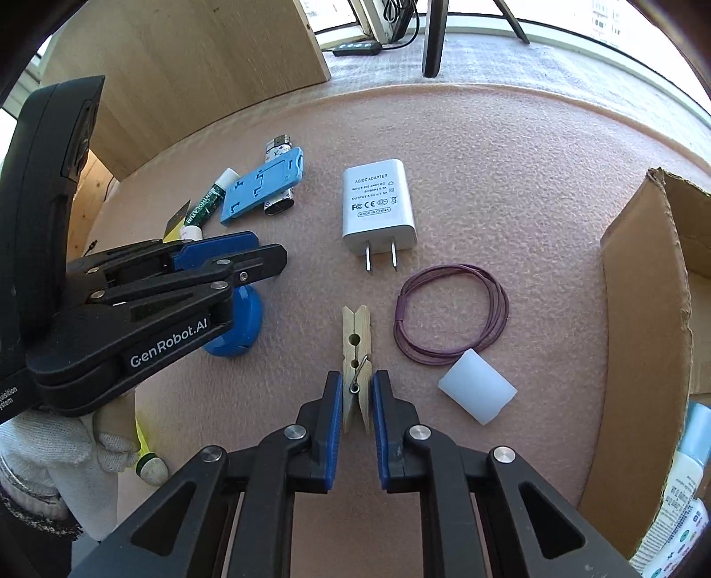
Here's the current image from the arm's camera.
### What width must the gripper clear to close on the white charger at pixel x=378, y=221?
Probably around 1.3 in.

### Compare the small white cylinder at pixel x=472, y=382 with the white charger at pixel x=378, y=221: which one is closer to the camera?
The small white cylinder, I think.

